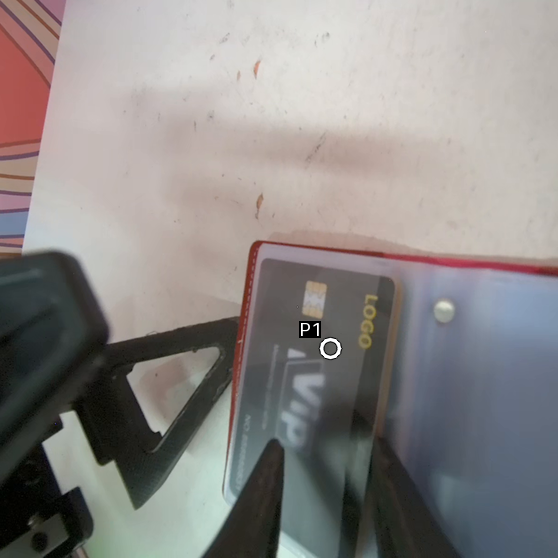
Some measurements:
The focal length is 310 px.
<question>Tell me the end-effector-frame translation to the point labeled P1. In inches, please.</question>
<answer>0 inches to the right, 1 inch up, 1 inch forward</answer>
